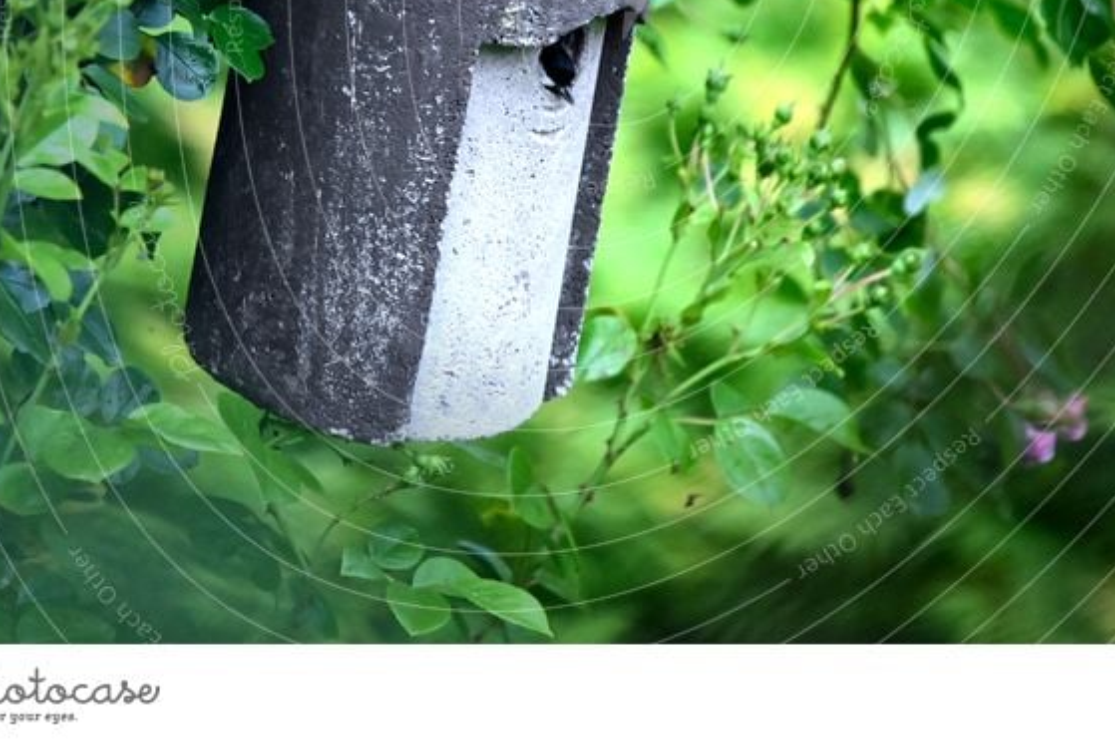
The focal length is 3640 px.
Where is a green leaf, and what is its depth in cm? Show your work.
Pixel: (483, 593)
Edge pixels: (419, 567), (551, 631)
Size in the image = √((551 - 419)² + (631 - 567)²) = 147 px
Real size ≈ 5.9 cm
Distance from the camera = focal length × real size / size in the image = 3640 × 5.9 / 147 = 146.1 cm
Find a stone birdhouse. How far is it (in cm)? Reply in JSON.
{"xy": [421, 128], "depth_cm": 134.1}
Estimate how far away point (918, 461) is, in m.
1.77
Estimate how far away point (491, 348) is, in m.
1.38
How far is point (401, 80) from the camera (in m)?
1.33
